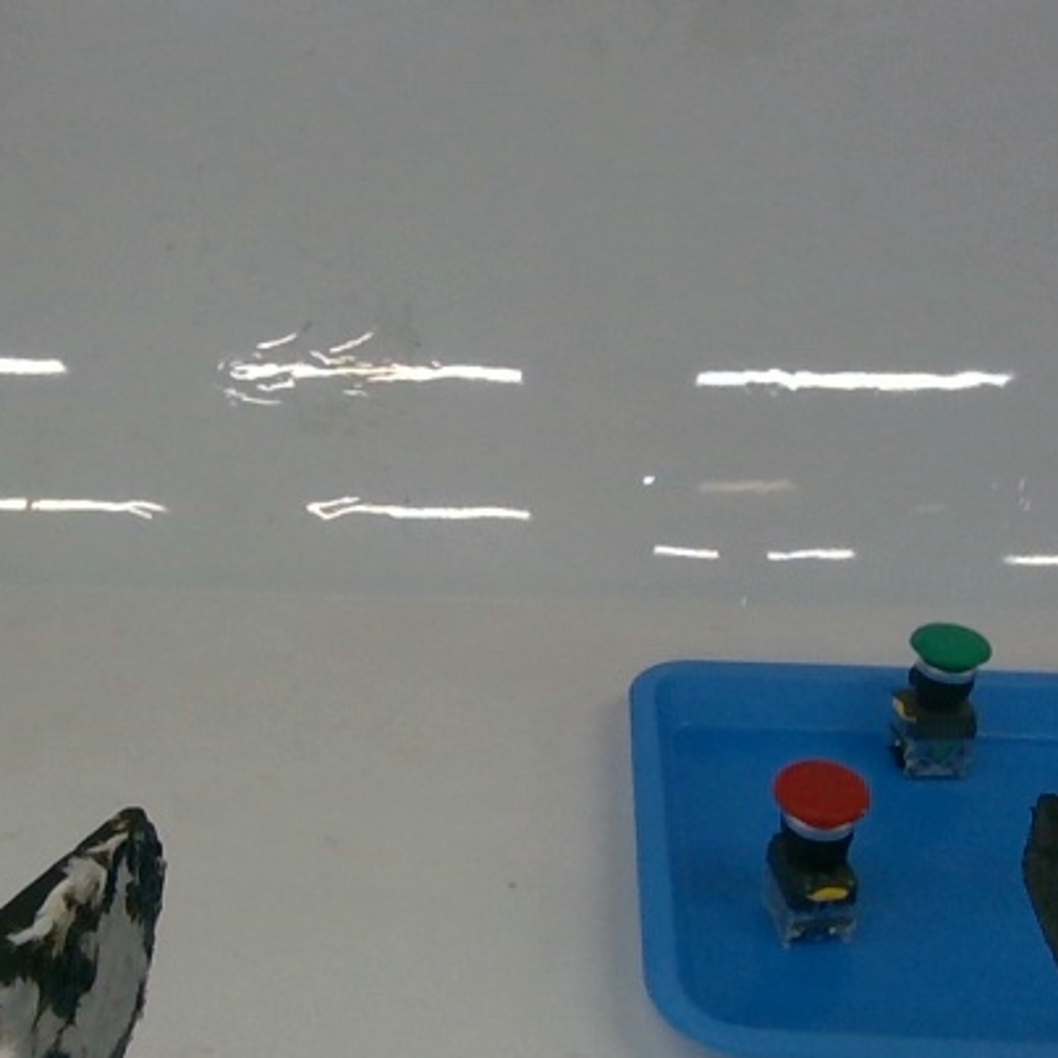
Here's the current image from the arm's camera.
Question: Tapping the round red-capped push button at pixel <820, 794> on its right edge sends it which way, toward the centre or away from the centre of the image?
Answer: toward the centre

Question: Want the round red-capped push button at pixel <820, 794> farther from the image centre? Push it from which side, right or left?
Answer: left

